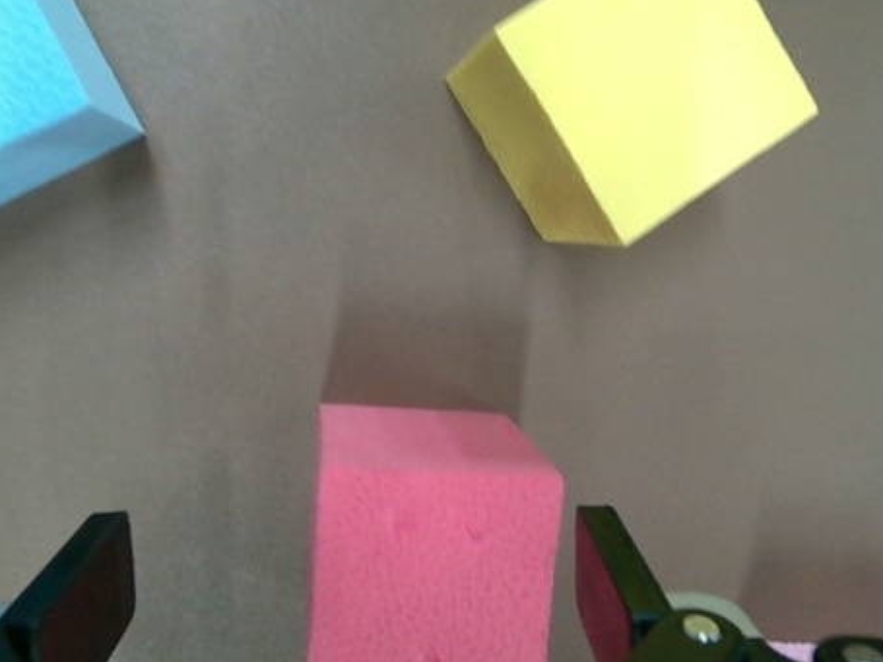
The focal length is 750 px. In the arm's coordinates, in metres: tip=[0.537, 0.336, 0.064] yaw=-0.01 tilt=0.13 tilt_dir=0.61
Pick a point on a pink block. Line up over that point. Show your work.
Pink block: at (441, 505)
Where the gripper would land: (352, 499)
Gap right in the picture ≈ 0.021 m
Gap up in the picture ≈ -0.003 m
Picture right, in the arm's axes = (cos(yaw), sin(yaw)) = (cos(-0.01), sin(-0.01)) = (1.000, -0.010)
Picture up, in the arm's axes = (-sin(yaw), cos(yaw)) = (0.010, 1.000)
Move = gap right × picture right + gap up × picture up = 0.021 × (1.000, -0.010) + (-0.003) × (0.010, 1.000) = (0.021, -0.003) m
Goal = tip + move = (0.537, 0.336) + (0.021, -0.003) = (0.558, 0.333) m
Distance to move = √(0.021² + (-0.003)²) = 0.021 m
Lined up to begin with (within 0.02 m)? 0.021 ≥ 0.02, so no
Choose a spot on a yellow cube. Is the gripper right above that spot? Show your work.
Yellow cube: at (643, 80)
Where the gripper would land: (352, 499)
Gap right in the picture ≈ 0.071 m
Gap up in the picture ≈ 0.099 m
Picture right, in the arm's axes = (cos(yaw), sin(yaw)) = (cos(-0.01), sin(-0.01)) = (1.000, -0.010)
Picture up, in the arm's axes = (-sin(yaw), cos(yaw)) = (0.010, 1.000)
Move = gap right × picture right + gap up × picture up = 0.071 × (1.000, -0.010) + 0.099 × (0.010, 1.000) = (0.072, 0.098) m
Goal = tip + move = (0.537, 0.336) + (0.072, 0.098) = (0.609, 0.434) m
Distance to move = √(0.072² + 0.098²) = 0.122 m
Lined up (within 0.02 m)? 0.122 ≥ 0.02, so no
